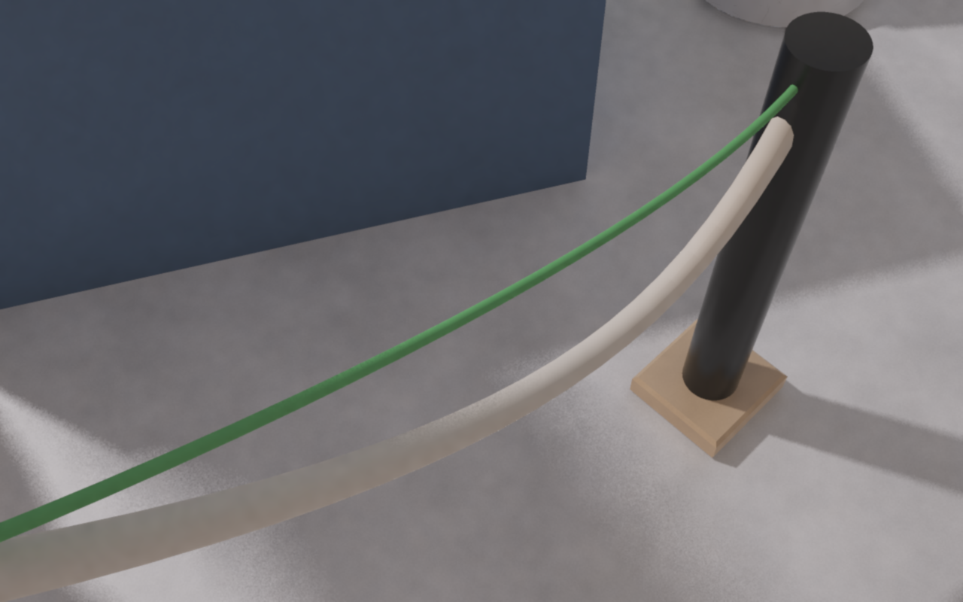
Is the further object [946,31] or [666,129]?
[946,31]

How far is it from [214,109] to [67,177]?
83mm

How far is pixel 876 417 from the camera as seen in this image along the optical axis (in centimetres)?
52.6

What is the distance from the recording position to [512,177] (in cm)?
59.7

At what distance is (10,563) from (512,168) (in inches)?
17.22

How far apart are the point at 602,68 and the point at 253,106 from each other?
263mm

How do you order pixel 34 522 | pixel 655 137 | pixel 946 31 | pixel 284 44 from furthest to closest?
pixel 946 31, pixel 655 137, pixel 284 44, pixel 34 522

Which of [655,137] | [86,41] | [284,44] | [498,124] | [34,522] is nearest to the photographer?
[34,522]

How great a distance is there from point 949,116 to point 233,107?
17.43 inches

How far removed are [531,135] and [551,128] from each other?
0.012 meters

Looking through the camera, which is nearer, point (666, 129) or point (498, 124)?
point (498, 124)

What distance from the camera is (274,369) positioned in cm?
54.6

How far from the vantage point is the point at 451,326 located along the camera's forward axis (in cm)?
26.1

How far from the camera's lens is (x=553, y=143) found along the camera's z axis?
583mm

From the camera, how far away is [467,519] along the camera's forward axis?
0.497m

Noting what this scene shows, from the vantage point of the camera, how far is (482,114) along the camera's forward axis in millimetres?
548

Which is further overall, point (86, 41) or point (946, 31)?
point (946, 31)

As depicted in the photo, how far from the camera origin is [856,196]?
609mm

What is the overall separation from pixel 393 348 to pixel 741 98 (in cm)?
46.9

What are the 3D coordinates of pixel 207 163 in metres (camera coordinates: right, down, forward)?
(-0.140, -0.070, 0.522)

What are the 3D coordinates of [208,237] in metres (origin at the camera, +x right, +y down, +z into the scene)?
(-0.152, -0.035, 0.568)

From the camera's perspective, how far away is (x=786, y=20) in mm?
682

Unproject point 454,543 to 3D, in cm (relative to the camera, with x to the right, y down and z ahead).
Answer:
(-1.3, 11.7, 49.1)
